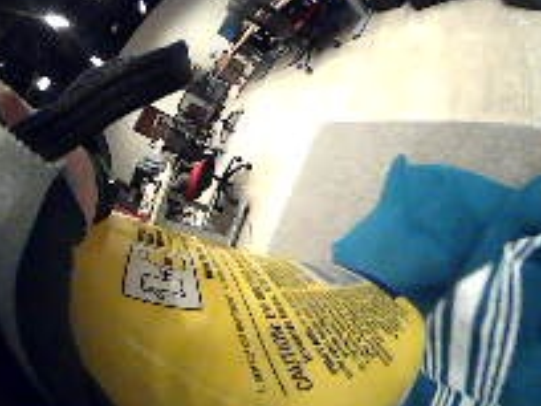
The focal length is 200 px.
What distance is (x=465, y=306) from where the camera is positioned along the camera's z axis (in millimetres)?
69

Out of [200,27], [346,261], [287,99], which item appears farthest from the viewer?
[200,27]

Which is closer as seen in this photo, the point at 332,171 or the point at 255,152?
the point at 332,171

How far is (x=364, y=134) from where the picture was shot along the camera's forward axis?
27.6 cm

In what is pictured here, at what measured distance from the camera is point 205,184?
2.117m

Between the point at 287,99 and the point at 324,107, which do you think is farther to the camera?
the point at 287,99

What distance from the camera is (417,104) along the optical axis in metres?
0.713

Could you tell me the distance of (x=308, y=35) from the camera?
178.8 centimetres

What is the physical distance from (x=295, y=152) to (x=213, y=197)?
5.270 ft

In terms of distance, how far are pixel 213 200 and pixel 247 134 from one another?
1.002 meters

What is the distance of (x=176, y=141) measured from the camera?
2.257 meters

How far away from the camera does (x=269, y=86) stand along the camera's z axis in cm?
266.5

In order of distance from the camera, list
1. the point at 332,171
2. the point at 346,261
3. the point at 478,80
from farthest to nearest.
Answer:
the point at 478,80, the point at 332,171, the point at 346,261

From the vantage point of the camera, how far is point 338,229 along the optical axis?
0.272 meters

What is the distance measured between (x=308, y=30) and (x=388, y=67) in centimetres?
146.7

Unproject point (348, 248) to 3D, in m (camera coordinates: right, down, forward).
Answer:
(0.091, 0.057, 0.230)

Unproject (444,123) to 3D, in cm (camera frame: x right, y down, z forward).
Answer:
(20.8, -9.0, 16.9)

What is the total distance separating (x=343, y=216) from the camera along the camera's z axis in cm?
27.0

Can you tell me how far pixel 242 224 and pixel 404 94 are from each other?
1.663 meters

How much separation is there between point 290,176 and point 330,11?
232.1 cm

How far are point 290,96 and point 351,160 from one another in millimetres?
1977

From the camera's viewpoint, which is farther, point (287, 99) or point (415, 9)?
point (287, 99)

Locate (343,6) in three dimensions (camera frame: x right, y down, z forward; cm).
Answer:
(80.6, -252.6, 167.0)
